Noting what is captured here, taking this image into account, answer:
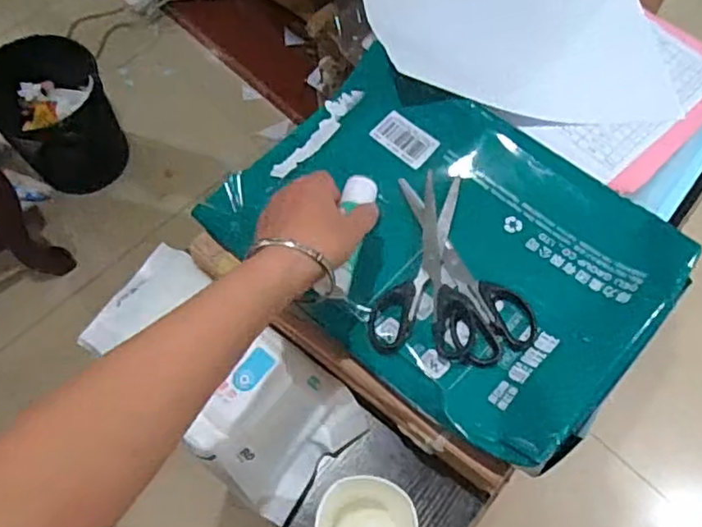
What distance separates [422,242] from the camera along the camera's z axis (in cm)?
52.4

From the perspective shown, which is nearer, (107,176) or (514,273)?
(514,273)

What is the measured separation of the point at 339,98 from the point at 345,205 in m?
0.16

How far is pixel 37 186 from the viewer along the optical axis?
70.85 inches

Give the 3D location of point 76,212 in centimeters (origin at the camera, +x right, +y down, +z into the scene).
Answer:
(-76.3, -14.3, 180.5)

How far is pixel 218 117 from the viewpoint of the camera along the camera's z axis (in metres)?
1.82

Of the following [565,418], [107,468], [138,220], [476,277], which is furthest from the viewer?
[138,220]

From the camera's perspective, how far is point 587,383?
1.517 ft

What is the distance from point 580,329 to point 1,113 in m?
1.64

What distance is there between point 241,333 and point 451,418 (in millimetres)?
183

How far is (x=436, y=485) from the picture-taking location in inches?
20.91

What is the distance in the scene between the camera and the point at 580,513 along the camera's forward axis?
136.8 cm

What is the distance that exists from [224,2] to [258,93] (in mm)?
320

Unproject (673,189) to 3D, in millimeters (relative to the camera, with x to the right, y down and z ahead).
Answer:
(309, -71, 601)

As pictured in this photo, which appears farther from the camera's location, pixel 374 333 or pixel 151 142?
pixel 151 142

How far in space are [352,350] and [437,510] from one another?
0.500 ft

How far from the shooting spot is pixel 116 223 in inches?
68.75

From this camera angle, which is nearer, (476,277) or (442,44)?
(476,277)

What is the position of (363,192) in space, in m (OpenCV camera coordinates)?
(0.010, -0.056, 0.503)

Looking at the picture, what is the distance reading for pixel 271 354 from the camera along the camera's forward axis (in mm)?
538

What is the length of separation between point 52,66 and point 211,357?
5.188ft

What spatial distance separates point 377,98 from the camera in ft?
1.97

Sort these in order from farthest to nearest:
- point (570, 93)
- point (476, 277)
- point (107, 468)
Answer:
1. point (570, 93)
2. point (476, 277)
3. point (107, 468)
